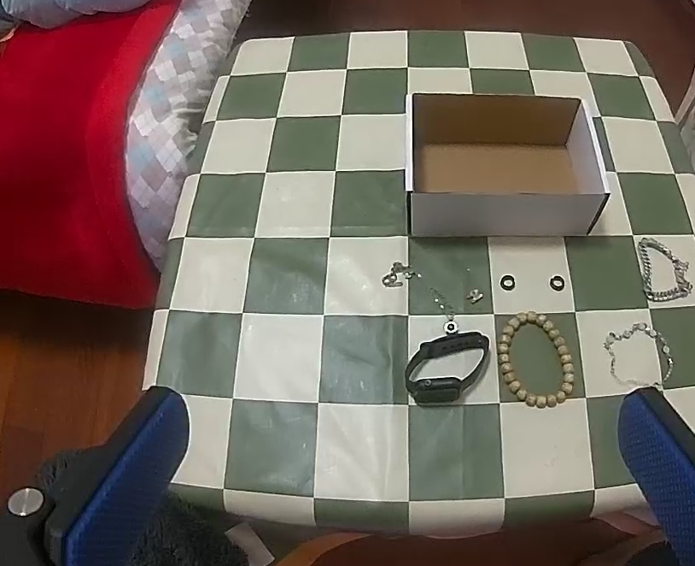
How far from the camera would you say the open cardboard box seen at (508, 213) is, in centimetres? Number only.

45.7

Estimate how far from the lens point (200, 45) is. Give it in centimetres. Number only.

68.1

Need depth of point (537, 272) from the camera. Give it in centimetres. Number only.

47.1

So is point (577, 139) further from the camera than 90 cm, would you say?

No

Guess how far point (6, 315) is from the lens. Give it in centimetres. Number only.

103.1

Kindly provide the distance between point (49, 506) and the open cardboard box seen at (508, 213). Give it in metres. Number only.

0.443

